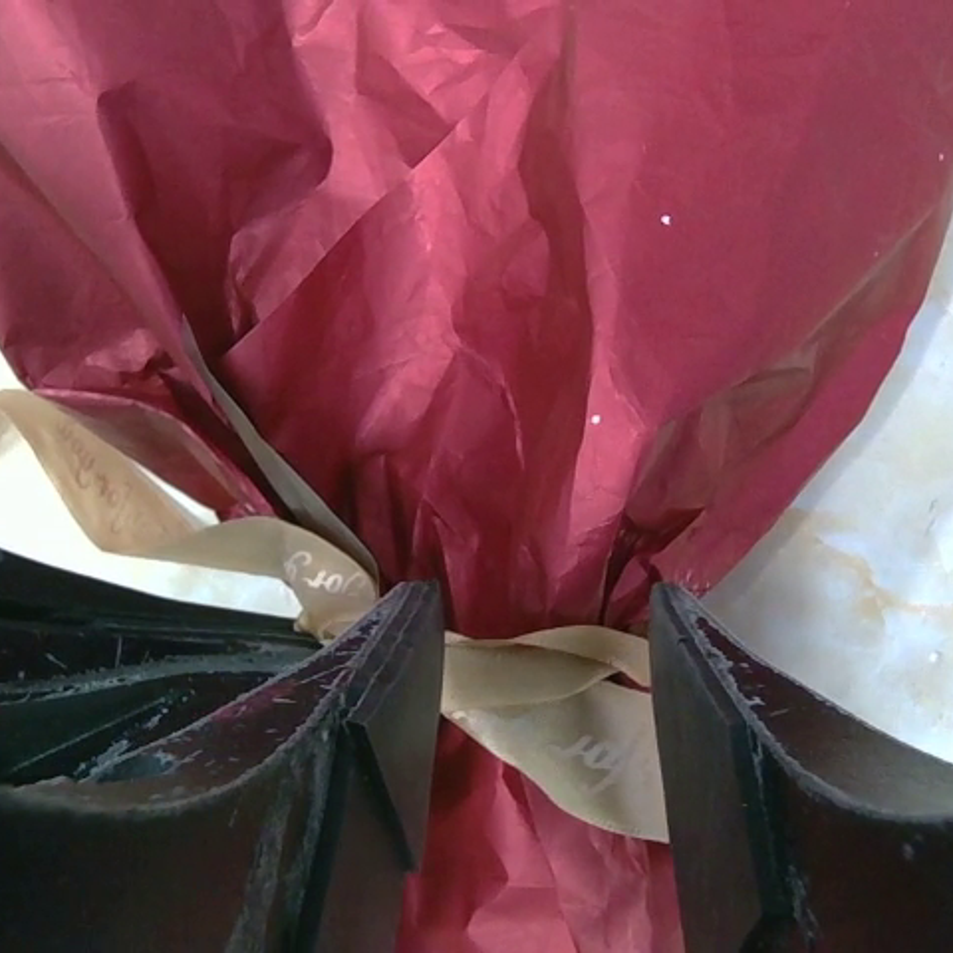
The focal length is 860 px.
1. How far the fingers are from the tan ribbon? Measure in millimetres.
~22mm
